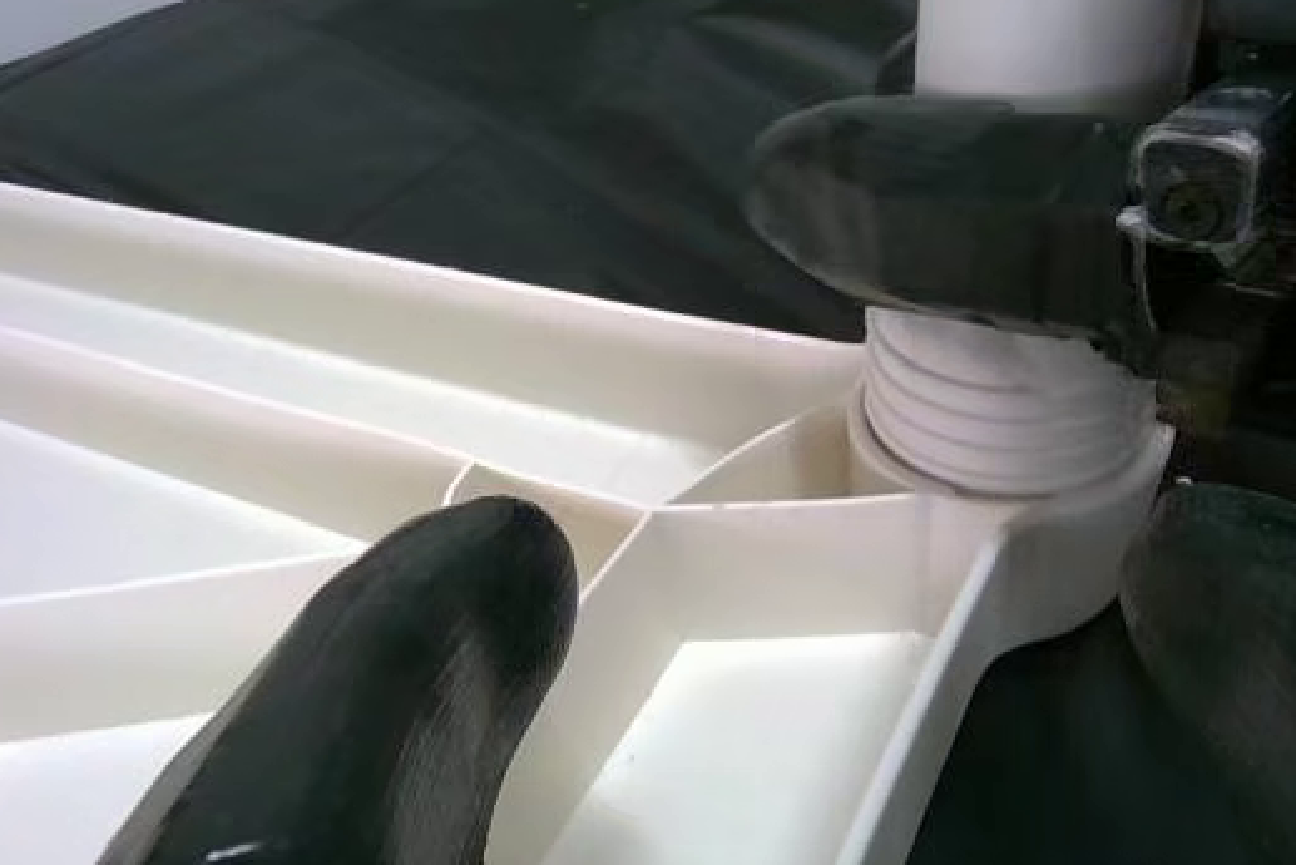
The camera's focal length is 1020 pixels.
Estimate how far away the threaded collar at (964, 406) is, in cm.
14.7
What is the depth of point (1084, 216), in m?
0.10
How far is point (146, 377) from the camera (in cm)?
21.0
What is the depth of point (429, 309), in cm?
20.7
